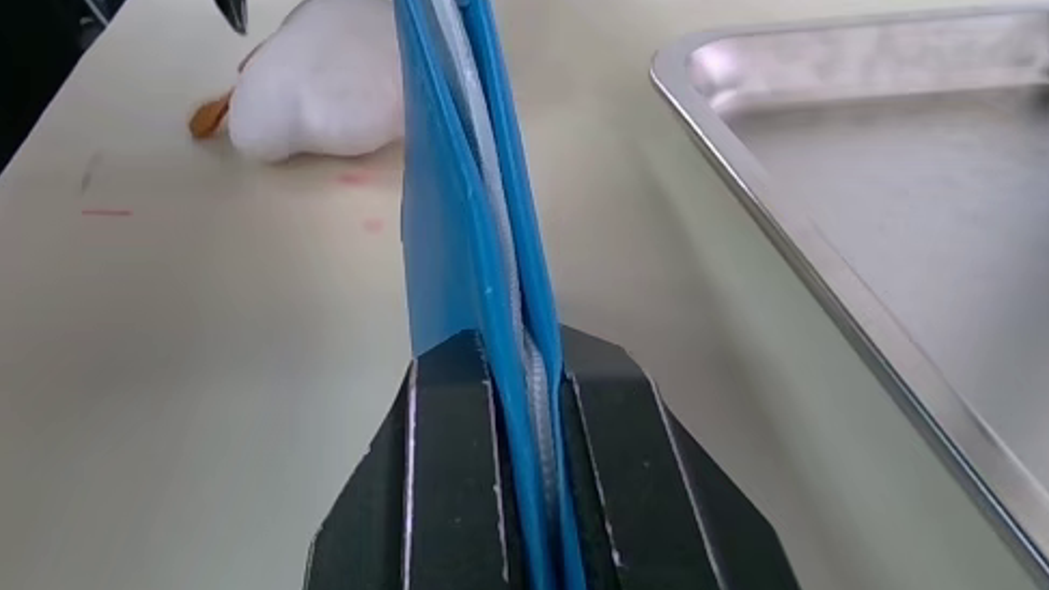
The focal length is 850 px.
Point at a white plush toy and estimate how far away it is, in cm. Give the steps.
Location: (319, 91)
Endpoints: (290, 14), (298, 154)
Size in pixels = √((298 − 290)² + (154 − 14)²) = 140 px
Real size ≈ 4.7 cm
Distance = focal length × real size ÷ size in pixels = 850 × 4.7 ÷ 140 = 28.5 cm
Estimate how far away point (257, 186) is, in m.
0.30
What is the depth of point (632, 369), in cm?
7.7
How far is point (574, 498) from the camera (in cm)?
6.7
